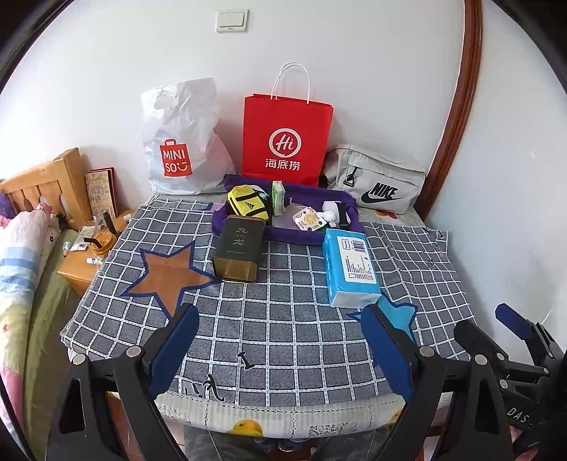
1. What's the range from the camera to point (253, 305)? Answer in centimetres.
36.9
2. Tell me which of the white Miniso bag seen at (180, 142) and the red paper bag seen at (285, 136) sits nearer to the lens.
white Miniso bag
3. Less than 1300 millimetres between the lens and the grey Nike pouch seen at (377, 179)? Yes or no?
yes
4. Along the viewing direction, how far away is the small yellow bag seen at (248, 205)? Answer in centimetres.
49.8
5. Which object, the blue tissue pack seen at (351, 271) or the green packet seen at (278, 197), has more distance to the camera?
green packet
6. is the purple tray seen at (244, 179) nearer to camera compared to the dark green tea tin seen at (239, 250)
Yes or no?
no
